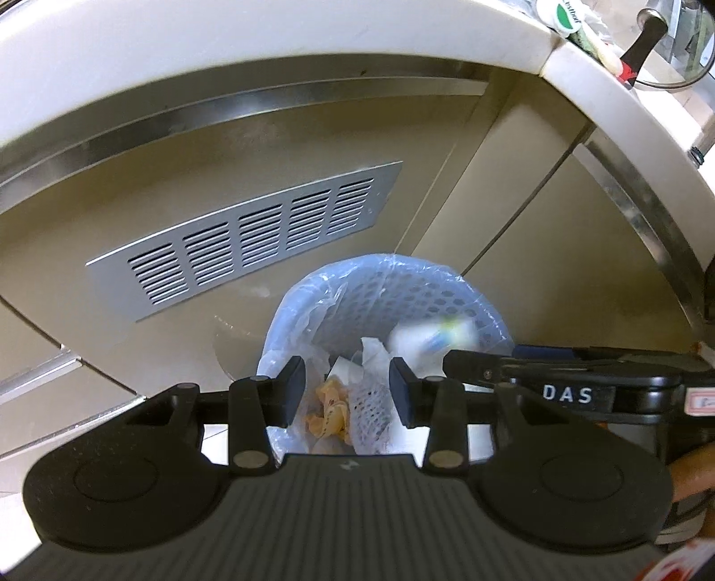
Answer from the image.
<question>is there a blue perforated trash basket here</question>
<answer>yes</answer>
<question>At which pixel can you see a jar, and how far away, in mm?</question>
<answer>not visible</answer>
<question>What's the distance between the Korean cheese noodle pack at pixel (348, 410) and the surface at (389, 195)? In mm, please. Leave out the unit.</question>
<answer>not found</answer>
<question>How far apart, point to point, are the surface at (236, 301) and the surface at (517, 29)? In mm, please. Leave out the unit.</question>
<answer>300</answer>
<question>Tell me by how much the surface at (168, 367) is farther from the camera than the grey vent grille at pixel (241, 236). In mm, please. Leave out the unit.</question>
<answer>99</answer>
